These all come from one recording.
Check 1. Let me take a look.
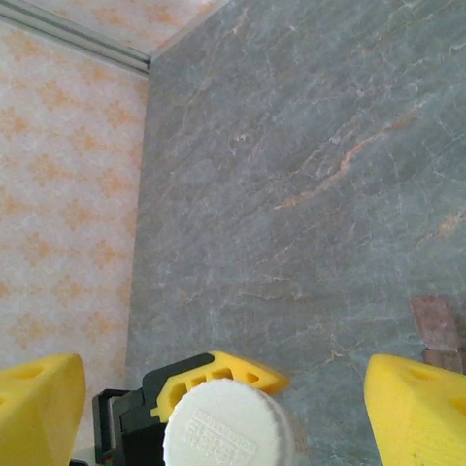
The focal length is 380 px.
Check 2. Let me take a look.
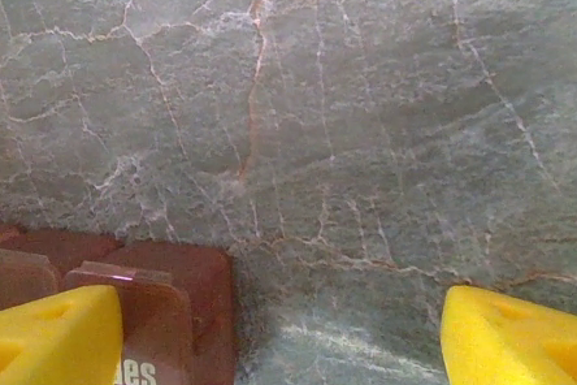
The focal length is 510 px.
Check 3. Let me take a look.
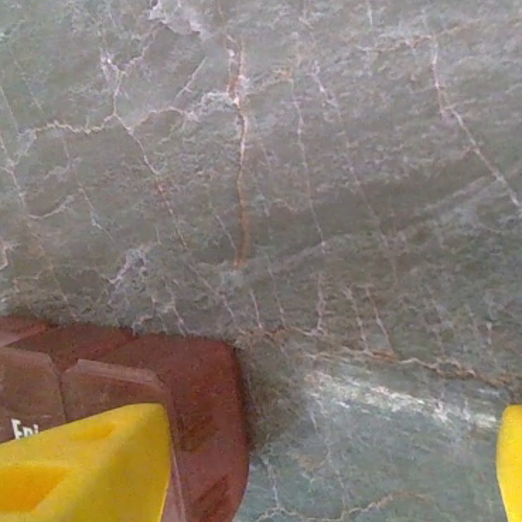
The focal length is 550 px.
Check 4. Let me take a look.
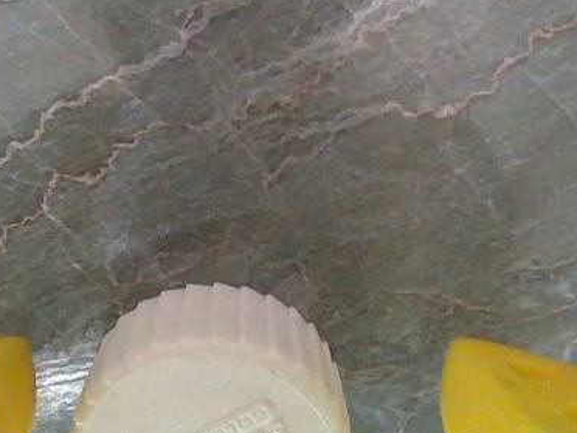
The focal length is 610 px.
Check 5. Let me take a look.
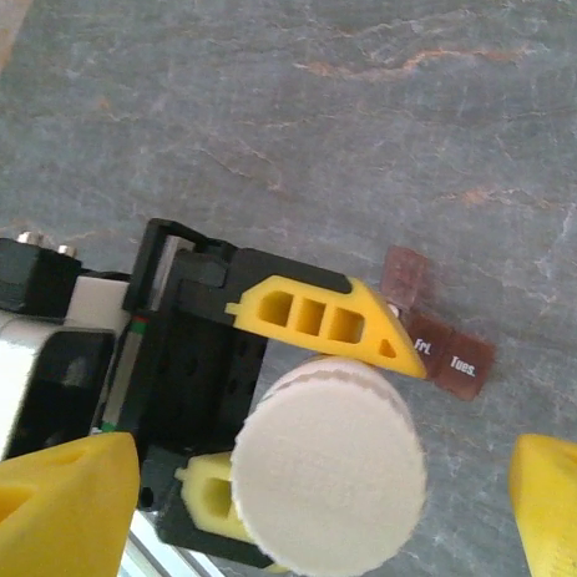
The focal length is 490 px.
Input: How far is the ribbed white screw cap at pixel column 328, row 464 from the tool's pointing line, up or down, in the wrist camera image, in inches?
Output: 0.2 inches down
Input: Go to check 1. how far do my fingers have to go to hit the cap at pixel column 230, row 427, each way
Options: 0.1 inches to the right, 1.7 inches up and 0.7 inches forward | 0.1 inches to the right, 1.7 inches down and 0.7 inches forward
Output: 0.1 inches to the right, 1.7 inches down and 0.7 inches forward
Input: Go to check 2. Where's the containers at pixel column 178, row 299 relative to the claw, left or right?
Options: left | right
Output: left
